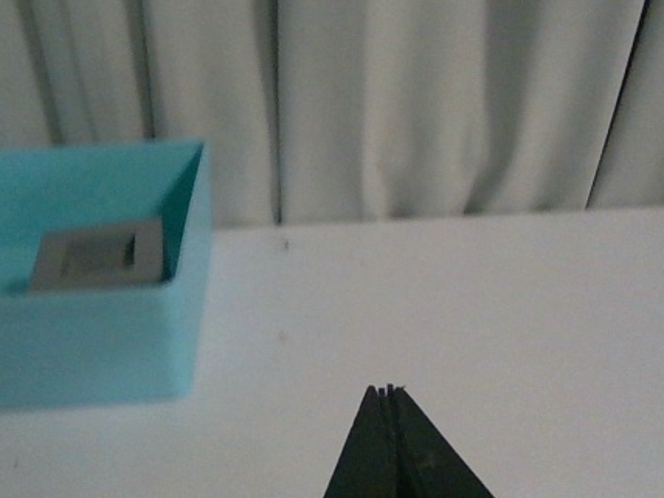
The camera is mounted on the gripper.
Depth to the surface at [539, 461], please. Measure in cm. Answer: 39.4 cm
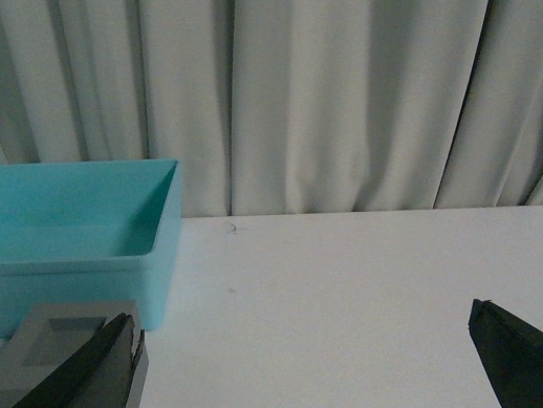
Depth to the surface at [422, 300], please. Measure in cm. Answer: 49.1 cm
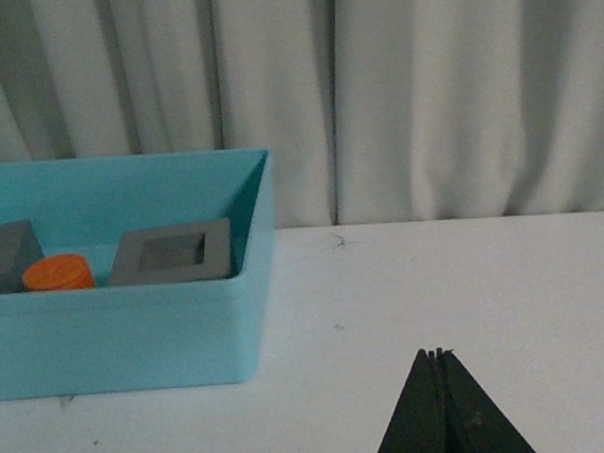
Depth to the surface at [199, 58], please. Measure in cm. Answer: 55.6 cm
